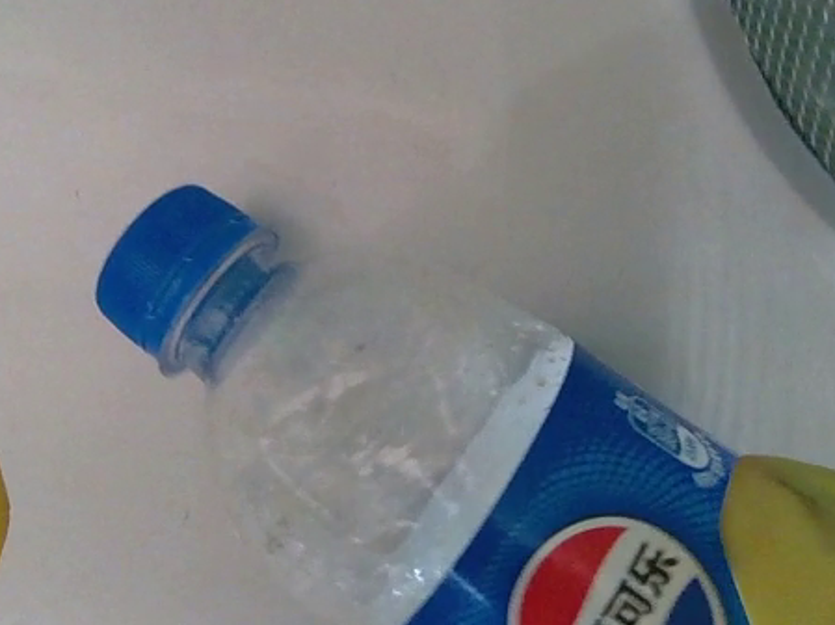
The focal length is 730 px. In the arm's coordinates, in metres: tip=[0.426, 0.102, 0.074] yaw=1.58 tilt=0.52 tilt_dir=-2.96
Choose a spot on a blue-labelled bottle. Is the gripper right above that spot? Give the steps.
Blue-labelled bottle: at (456, 486)
Going straight down, the gripper lands at: (371, 469)
Gap right in the picture ≈ 0.012 m
Gap up in the picture ≈ -0.001 m
Picture right, in the arm's axes = (cos(yaw), sin(yaw)) = (cos(1.58), sin(1.58)) = (-0.009, 1.000)
Picture up, in the arm's axes = (-sin(yaw), cos(yaw)) = (-1.000, -0.009)
Move = gap right × picture right + gap up × picture up = 0.012 × (-0.009, 1.000) + (-0.001) × (-1.000, -0.009) = (0.001, 0.012) m
Goal = tip + move = (0.426, 0.102) + (0.001, 0.012) = (0.427, 0.114) m
Distance to move = √(0.001² + 0.012²) = 0.012 m
Lined up (within 0.02 m)? 0.012 < 0.02, so yes
